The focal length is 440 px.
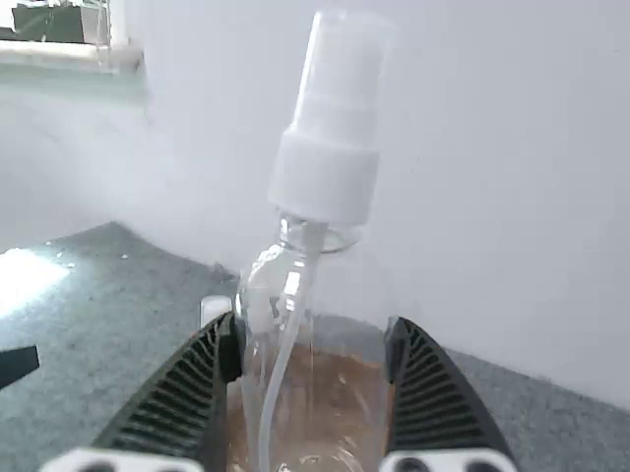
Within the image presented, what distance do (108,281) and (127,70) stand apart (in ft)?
1.00

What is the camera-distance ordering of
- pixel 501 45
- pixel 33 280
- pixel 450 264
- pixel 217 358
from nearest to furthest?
pixel 217 358
pixel 501 45
pixel 450 264
pixel 33 280

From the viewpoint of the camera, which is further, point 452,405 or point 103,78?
point 103,78

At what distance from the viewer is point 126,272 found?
0.64m

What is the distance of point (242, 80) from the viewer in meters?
0.55

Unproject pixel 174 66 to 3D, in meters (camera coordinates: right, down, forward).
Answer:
(-0.202, -0.230, 0.600)

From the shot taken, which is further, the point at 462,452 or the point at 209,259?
the point at 209,259

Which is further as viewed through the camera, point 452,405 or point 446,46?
point 446,46

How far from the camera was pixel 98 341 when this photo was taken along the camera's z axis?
0.48 m

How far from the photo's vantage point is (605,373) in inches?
17.30

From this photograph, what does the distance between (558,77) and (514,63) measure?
0.129ft

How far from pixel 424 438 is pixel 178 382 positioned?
0.171ft

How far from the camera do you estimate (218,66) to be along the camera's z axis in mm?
563

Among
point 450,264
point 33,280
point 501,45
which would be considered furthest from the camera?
point 33,280

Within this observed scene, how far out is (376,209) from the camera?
50.9 cm

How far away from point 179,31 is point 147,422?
60.1cm

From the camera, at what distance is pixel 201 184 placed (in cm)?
63.8

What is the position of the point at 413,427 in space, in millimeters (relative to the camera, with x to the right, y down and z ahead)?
(17, 37, 86)

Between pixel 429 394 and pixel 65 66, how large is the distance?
0.77 m

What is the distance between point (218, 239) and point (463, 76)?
401 millimetres

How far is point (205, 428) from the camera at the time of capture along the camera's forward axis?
86 millimetres

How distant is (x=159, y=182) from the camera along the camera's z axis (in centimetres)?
68.4

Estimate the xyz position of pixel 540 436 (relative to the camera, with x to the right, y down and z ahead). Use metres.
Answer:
(0.189, 0.174, 0.389)
